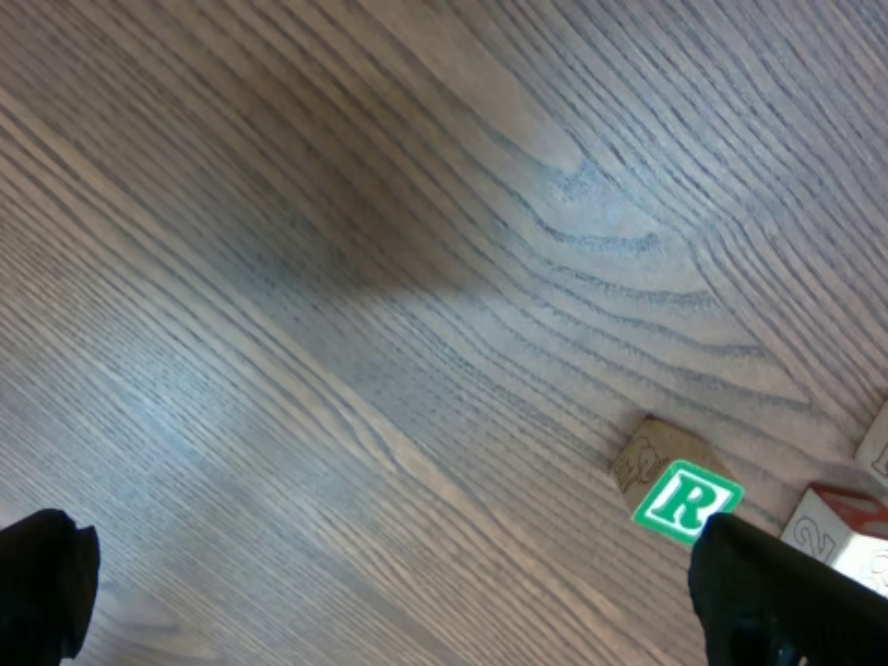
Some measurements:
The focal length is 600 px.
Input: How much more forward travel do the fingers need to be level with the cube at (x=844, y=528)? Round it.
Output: approx. 10 centimetres
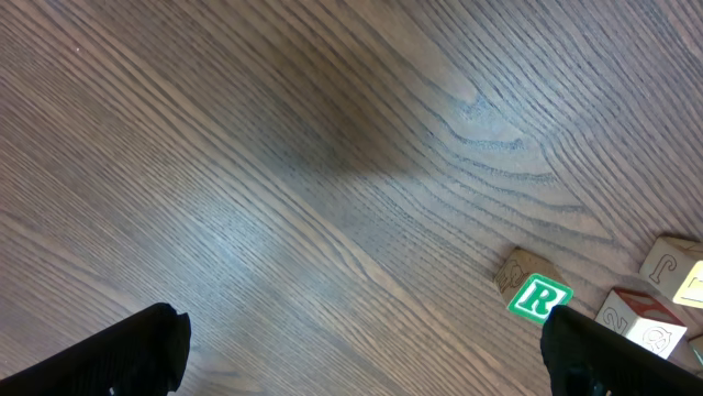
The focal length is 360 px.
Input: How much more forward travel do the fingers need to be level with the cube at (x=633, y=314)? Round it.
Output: approx. 10 centimetres
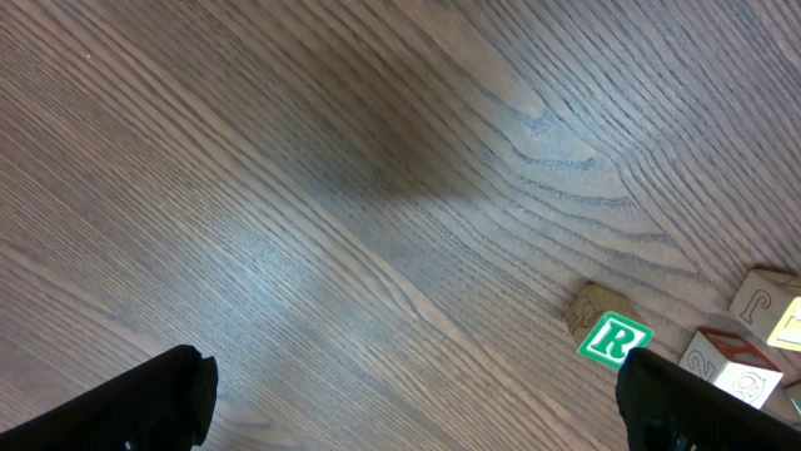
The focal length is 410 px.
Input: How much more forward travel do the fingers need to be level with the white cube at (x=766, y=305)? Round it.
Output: approx. 10 centimetres
